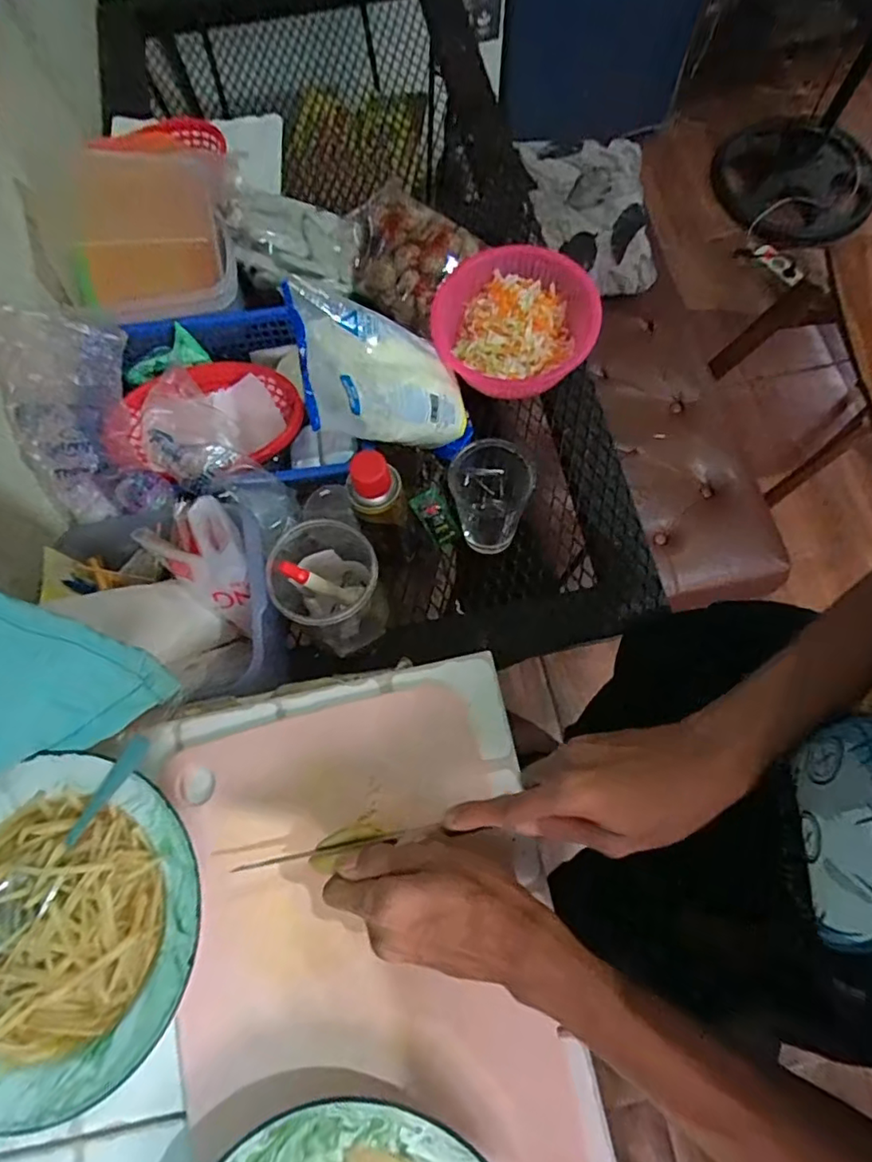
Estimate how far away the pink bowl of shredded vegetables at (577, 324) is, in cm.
68.8
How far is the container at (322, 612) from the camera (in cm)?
56.9
